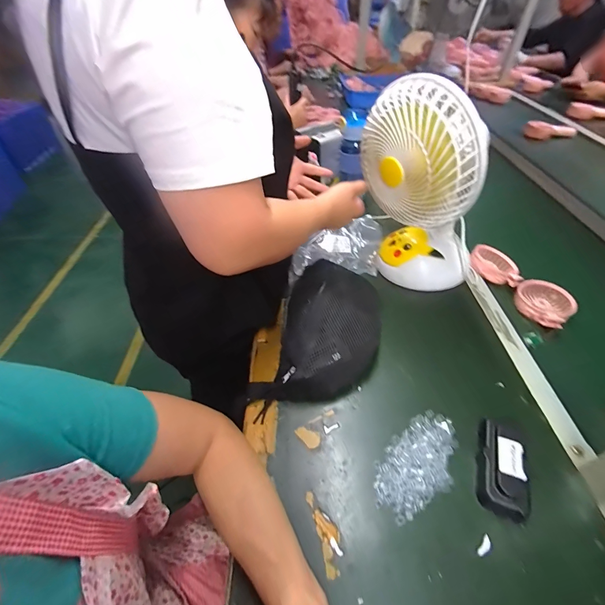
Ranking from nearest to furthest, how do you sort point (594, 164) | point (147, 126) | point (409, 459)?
point (147, 126) < point (409, 459) < point (594, 164)

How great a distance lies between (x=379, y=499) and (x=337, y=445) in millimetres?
76

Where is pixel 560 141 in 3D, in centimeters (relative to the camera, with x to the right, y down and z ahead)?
(94.0, -58.8, 117.8)

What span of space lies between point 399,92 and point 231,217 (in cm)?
31.9

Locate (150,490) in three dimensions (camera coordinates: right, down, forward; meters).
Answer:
(-0.128, 0.159, 0.272)

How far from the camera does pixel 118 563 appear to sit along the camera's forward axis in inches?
9.60

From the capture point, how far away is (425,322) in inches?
24.11

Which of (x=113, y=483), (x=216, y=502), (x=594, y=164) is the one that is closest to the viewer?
(x=113, y=483)

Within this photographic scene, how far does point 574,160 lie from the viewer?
114.3 centimetres

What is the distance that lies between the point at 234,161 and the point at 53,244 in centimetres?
218.7

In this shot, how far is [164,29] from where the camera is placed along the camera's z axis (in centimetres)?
23.9

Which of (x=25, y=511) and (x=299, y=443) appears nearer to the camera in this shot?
(x=25, y=511)

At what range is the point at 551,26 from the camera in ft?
6.438

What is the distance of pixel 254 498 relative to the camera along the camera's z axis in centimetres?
34.8

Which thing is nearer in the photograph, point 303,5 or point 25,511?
point 25,511

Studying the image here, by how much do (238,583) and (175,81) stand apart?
18.16 inches

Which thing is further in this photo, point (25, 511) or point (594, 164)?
point (594, 164)

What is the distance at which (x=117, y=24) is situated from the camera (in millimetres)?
237

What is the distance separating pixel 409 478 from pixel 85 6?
1.732 ft

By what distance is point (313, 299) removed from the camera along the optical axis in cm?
49.6

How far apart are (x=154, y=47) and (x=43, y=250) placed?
219.0cm

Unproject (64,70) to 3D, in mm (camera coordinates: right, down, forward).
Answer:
(-203, -198, 276)

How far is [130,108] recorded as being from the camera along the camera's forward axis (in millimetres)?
261
